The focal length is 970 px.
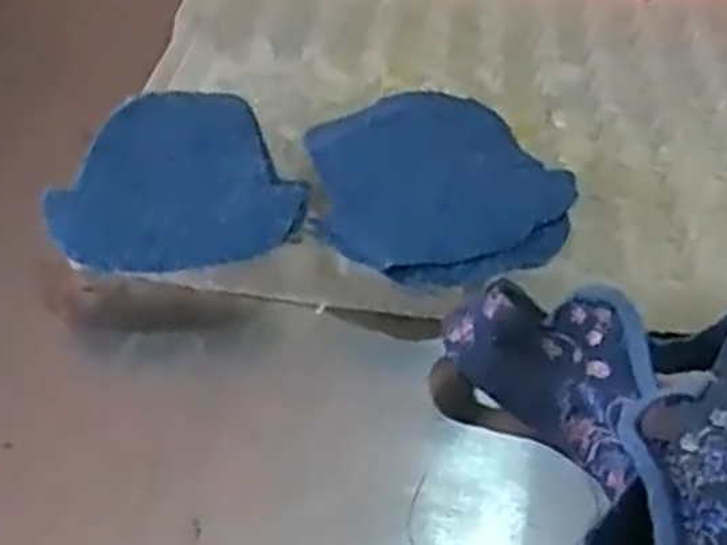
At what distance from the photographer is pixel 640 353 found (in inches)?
17.18

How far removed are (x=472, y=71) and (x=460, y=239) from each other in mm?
225

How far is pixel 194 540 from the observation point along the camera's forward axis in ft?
1.352

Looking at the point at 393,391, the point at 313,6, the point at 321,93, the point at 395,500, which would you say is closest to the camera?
the point at 395,500

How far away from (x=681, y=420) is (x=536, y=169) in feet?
0.725

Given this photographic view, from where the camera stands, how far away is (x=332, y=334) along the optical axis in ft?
1.676

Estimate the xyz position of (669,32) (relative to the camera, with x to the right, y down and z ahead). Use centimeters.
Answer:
(24.0, -18.8, 75.6)

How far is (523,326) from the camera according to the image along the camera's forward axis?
1.487ft

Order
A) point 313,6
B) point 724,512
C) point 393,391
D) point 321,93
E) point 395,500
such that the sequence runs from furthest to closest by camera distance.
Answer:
1. point 313,6
2. point 321,93
3. point 393,391
4. point 395,500
5. point 724,512

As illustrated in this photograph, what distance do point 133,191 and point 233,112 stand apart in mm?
109

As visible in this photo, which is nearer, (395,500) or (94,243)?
(395,500)

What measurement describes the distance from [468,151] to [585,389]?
180 mm

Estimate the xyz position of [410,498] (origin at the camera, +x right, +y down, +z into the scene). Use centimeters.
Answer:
(2.1, 10.0, 43.2)

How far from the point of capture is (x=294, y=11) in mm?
734

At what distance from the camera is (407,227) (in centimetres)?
50.7

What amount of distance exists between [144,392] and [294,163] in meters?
0.171

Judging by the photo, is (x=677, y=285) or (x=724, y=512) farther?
(x=677, y=285)

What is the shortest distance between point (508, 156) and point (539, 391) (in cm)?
17.2

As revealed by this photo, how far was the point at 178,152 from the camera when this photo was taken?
0.551 meters

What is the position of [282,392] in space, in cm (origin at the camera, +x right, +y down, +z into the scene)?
(-4.0, 6.0, 48.4)

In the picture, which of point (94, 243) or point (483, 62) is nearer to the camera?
point (94, 243)

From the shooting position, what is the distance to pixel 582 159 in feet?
2.034

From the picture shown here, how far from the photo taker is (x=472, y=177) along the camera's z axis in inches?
21.44
